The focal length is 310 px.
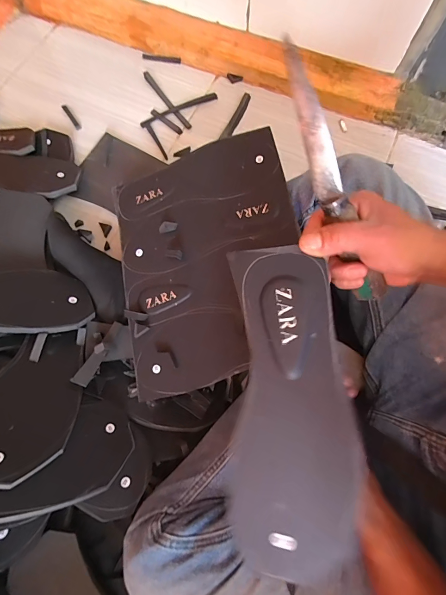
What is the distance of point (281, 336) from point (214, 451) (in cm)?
21.6

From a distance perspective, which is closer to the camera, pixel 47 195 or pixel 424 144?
pixel 47 195

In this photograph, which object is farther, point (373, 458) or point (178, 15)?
point (178, 15)

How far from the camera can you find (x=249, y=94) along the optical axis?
649mm

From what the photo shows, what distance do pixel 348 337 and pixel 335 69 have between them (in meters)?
0.539

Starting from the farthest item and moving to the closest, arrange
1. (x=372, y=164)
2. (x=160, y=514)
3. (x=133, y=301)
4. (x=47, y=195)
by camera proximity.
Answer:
(x=47, y=195), (x=133, y=301), (x=372, y=164), (x=160, y=514)

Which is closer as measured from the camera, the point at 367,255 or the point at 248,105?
the point at 367,255

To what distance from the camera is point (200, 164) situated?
1.549ft

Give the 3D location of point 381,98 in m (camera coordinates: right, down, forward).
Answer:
(0.307, -0.384, 0.603)

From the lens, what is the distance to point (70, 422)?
37.3 cm

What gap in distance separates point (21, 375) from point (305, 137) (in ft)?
1.322

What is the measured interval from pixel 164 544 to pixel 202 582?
0.161 feet

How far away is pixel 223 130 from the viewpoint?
631 millimetres

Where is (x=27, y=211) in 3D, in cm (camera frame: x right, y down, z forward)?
(-31.4, -13.8, 50.0)

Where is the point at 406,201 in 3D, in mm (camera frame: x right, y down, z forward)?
(224, -118, 381)

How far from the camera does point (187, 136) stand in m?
0.626

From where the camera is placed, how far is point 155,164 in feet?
1.933

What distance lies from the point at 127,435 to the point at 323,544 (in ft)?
0.832

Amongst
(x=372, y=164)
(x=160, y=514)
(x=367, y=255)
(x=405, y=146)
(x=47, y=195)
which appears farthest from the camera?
(x=405, y=146)

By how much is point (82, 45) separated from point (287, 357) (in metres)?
0.837

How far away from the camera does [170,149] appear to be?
0.615m

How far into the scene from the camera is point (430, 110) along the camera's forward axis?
0.601m

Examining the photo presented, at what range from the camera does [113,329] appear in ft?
1.460
